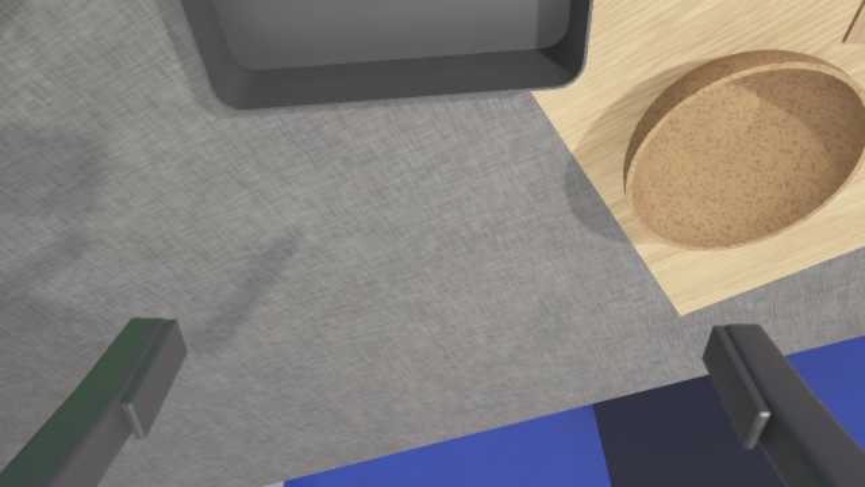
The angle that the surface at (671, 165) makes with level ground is 40 degrees.
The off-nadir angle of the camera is 45 degrees.
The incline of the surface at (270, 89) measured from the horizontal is 90 degrees.
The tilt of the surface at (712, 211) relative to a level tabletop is 60 degrees.
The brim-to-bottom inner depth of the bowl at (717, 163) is 0.061 metres.
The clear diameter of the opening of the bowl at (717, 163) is 0.143 metres.
